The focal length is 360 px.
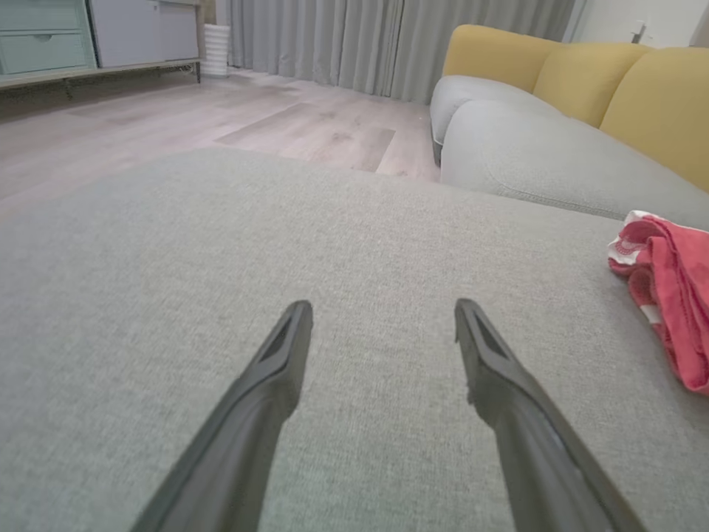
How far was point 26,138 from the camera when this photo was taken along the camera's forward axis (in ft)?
4.618

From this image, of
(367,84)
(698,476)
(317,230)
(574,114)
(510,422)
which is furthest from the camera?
(367,84)

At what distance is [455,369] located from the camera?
18.6 centimetres

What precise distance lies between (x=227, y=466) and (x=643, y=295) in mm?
286

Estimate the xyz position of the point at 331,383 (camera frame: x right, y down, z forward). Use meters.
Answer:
(-0.011, 0.057, 0.176)

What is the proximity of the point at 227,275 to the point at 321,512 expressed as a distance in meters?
0.149

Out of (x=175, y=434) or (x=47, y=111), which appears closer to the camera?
(x=175, y=434)

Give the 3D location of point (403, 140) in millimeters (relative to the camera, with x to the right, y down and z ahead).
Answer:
(291, -743, 2144)

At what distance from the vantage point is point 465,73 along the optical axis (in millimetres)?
2587

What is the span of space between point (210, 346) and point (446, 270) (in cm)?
16.1

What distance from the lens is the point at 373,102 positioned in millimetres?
3089

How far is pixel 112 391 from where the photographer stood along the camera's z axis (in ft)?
0.541

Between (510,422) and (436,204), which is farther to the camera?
(436,204)

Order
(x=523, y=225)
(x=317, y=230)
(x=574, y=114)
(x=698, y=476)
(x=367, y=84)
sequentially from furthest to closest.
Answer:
(x=367, y=84), (x=574, y=114), (x=523, y=225), (x=317, y=230), (x=698, y=476)

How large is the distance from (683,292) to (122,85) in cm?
292.3

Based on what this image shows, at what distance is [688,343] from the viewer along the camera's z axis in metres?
0.182

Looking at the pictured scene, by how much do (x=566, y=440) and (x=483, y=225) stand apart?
0.949 ft

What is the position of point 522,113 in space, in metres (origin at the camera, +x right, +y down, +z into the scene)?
(0.530, -0.484, 1.117)

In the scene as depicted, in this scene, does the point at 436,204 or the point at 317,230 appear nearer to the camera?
the point at 317,230

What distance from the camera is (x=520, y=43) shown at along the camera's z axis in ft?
7.823

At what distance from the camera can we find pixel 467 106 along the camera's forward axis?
1384mm

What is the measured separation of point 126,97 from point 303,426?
2.526 metres

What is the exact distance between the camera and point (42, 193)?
1.068 meters
